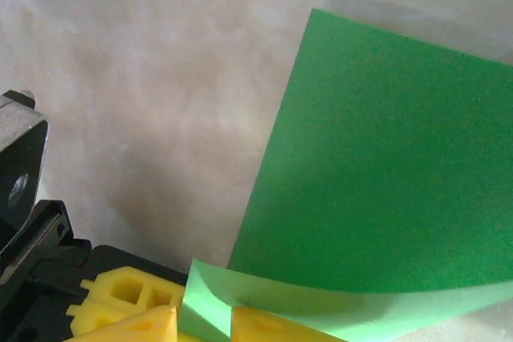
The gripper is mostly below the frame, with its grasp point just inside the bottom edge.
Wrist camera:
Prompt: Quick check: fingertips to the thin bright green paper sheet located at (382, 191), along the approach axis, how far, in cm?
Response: 1.7 cm

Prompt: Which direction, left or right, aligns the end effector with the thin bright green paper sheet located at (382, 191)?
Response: right

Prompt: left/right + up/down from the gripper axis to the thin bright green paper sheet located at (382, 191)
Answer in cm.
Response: right: 4.5 cm and up: 2.8 cm

